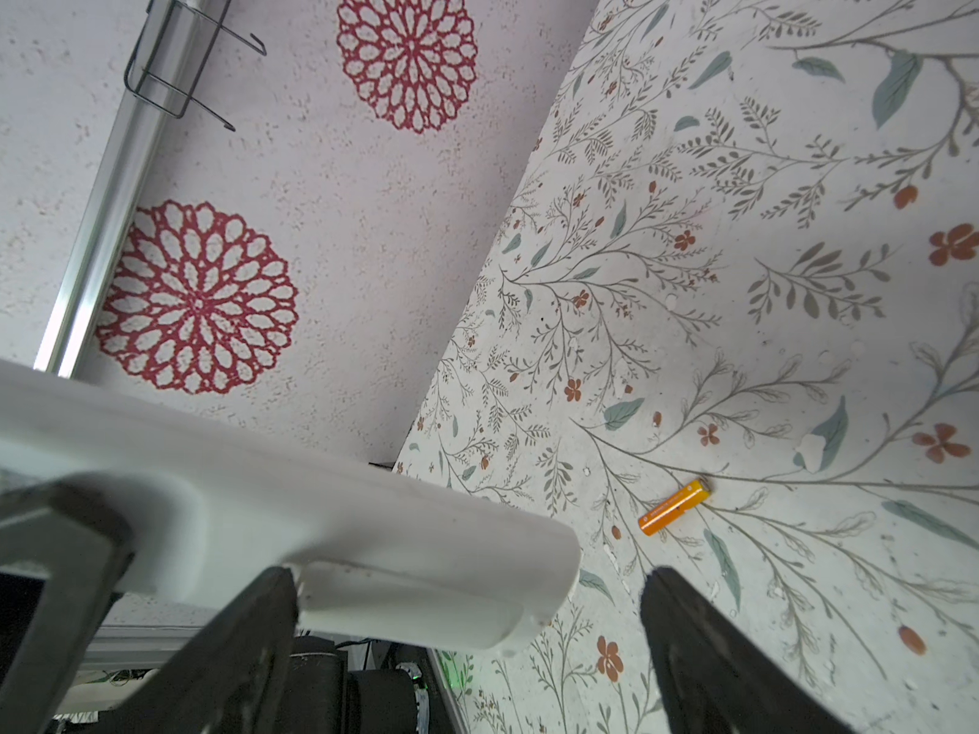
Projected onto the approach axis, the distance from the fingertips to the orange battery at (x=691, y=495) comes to 10.1 centimetres.
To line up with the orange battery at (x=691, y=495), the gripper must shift right.
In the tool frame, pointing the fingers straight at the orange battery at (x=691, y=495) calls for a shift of 11.9 centimetres to the right and 7.3 centimetres down.
